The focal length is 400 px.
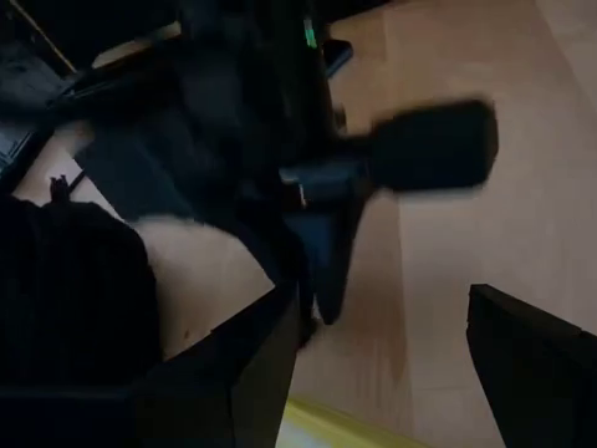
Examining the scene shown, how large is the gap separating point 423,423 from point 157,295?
0.680ft

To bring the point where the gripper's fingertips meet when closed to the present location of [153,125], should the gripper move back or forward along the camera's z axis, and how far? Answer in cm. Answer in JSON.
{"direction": "forward", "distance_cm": 2.4}

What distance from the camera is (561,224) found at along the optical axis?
8.07 inches

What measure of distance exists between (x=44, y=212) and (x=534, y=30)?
368 mm

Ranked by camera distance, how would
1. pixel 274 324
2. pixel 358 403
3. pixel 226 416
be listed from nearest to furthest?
pixel 226 416 → pixel 274 324 → pixel 358 403

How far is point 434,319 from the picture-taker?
0.679 feet

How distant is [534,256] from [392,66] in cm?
22.1

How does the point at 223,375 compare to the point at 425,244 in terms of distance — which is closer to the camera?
the point at 223,375

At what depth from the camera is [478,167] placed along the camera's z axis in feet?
0.447

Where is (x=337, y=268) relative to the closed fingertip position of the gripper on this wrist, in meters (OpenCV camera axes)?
(-0.001, 0.002, 0.093)

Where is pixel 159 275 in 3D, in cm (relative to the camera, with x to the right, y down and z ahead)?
(-10.5, 4.0, 31.8)

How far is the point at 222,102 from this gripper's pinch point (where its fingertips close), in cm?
7.2

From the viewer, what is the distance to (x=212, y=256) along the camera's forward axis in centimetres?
30.6

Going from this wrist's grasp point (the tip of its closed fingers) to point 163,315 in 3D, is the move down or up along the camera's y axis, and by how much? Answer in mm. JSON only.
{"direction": "down", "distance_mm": 44}

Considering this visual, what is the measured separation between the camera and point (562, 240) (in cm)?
19.9

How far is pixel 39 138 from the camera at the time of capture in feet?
1.858

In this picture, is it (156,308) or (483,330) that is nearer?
(483,330)

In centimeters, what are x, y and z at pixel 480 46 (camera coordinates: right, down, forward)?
(14.9, -14.5, 31.7)

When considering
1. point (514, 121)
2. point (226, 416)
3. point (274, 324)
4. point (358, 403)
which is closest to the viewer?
point (226, 416)

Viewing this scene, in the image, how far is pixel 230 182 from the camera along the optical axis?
0.137 m

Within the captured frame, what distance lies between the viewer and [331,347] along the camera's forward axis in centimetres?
22.4

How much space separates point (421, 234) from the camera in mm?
240

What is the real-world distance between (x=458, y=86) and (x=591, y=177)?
0.414 feet

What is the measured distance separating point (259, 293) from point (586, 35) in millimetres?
300

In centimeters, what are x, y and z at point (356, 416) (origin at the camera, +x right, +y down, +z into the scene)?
(2.9, 9.6, 19.8)

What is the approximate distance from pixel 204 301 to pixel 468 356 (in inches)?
6.89
